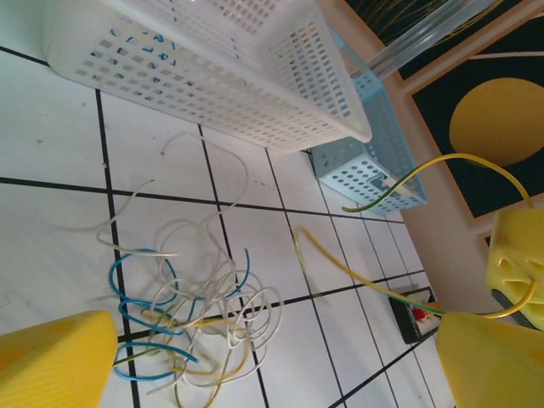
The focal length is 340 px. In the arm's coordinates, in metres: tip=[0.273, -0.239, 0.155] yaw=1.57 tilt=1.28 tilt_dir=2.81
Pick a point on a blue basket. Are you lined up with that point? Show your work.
Blue basket: at (358, 169)
Spot straight below the gripper: (71, 392)
Offset right in the image ≈ 0.246 m
Offset up in the image ≈ 0.289 m
Image right, in the arm's axes = (cos(yaw), sin(yaw)) = (cos(1.57), sin(1.57)) = (0.001, 1.000)
Image up, in the arm's axes = (-sin(yaw), cos(yaw)) = (-1.000, 0.001)
Move = offset right * image right + offset up * image up = 0.246 * (0.001, 1.000) + 0.289 * (-1.000, 0.001) = (-0.289, 0.246) m
New position = tip + move = (0.273, -0.239) + (-0.289, 0.246) = (-0.016, 0.007) m
Distance to move = sqrt((-0.289)^2 + 0.246^2) = 0.380 m
Lined up (within 0.02 m)? 0.380 >= 0.02, so no
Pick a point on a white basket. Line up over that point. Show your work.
White basket: at (252, 70)
Spot straight below the gripper: (71, 392)
Offset right in the image ≈ 0.012 m
Offset up in the image ≈ 0.191 m
Image right, in the arm's axes = (cos(yaw), sin(yaw)) = (cos(1.57), sin(1.57)) = (0.001, 1.000)
Image up, in the arm's axes = (-sin(yaw), cos(yaw)) = (-1.000, 0.001)
Move = offset right * image right + offset up * image up = 0.012 * (0.001, 1.000) + 0.191 * (-1.000, 0.001) = (-0.191, 0.012) m
New position = tip + move = (0.273, -0.239) + (-0.191, 0.012) = (0.082, -0.227) m
Distance to move = sqrt((-0.191)^2 + 0.012^2) = 0.191 m
Lined up before the move (within 0.02 m)? 0.191 >= 0.02, so no
